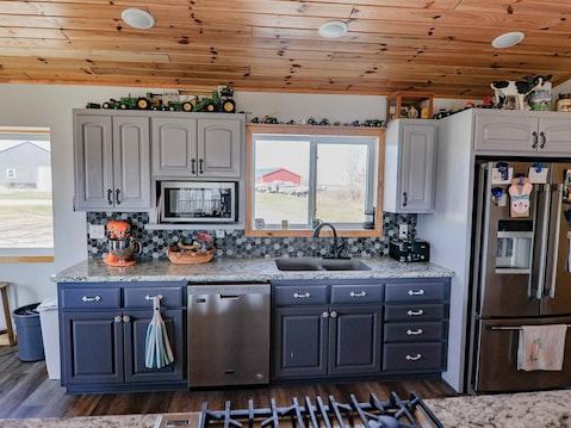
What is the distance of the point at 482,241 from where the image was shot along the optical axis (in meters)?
2.59

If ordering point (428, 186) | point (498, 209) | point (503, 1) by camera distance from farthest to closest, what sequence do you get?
point (428, 186) → point (498, 209) → point (503, 1)

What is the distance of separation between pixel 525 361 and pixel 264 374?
1908mm

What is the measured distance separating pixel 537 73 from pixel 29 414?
457 cm

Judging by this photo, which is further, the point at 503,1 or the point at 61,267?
the point at 61,267

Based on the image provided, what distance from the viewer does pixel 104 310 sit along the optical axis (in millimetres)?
2534

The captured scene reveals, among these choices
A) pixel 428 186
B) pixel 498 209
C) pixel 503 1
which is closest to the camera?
pixel 503 1

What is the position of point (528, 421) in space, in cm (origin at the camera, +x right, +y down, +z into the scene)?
(69, 59, 102)

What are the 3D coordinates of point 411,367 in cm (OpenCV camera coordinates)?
(100, 121, 282)

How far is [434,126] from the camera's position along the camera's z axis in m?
3.03

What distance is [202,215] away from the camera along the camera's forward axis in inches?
117

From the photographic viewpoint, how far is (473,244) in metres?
2.65

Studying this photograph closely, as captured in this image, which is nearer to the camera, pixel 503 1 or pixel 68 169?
pixel 503 1

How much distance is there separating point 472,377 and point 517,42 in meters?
2.43

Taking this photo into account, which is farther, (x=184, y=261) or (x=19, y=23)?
(x=184, y=261)

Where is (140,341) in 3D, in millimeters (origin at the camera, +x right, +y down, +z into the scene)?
(-1050, 921, 2570)

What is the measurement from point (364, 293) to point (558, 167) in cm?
164

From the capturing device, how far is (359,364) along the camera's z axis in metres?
2.77

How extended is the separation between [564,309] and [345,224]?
1.78 m

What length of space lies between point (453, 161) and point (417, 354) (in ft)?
5.06

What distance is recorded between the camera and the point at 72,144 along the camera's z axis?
3.12m

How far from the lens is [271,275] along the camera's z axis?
2.66 meters

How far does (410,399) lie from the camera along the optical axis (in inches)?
40.9
